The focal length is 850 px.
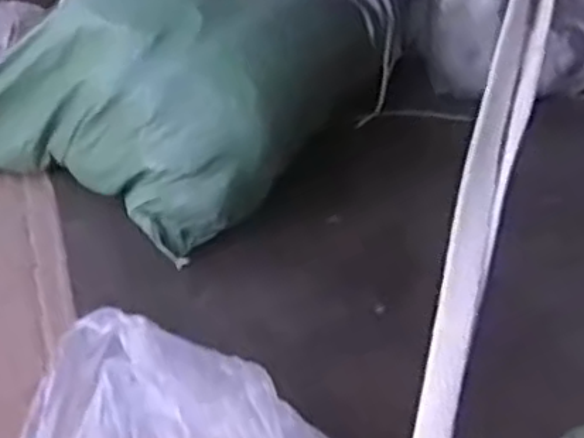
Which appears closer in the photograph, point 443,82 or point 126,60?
point 126,60

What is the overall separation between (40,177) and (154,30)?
1.397ft

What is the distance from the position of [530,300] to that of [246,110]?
52.3 centimetres

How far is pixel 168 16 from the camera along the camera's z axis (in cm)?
136.6

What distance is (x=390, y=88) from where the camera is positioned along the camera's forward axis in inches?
74.71

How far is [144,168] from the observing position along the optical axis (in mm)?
1373

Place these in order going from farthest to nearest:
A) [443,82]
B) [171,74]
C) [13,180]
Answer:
[443,82], [13,180], [171,74]

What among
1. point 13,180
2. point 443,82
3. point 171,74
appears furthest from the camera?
point 443,82

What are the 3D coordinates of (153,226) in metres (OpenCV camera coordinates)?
(-0.228, 0.012, 1.374)

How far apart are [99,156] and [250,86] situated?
0.284 m

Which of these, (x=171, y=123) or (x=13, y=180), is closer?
(x=171, y=123)

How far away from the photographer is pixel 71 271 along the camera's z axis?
1408 mm

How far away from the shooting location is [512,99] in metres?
0.223

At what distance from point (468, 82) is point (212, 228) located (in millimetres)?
843

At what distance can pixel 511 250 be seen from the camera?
1438mm

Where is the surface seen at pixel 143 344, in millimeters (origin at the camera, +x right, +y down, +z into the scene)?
(-157, 130, 887)

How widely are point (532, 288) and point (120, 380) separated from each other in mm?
752

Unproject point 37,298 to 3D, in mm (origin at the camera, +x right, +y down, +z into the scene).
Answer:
(-412, 129, 1341)

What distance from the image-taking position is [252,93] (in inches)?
54.20

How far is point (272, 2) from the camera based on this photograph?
1470mm

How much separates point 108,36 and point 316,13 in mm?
401

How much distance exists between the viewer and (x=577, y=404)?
1281mm
